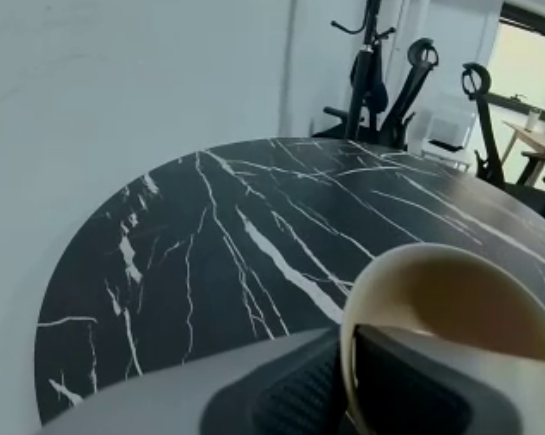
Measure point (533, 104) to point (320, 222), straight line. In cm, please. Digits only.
279
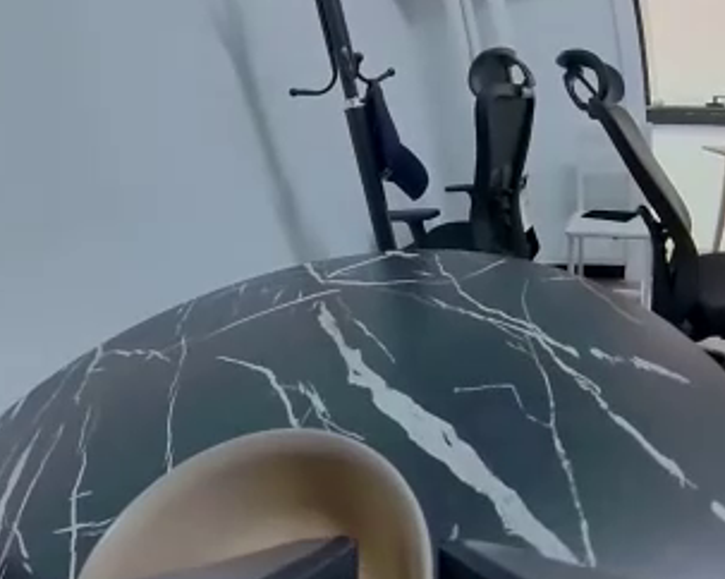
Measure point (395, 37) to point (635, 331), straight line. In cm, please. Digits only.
195
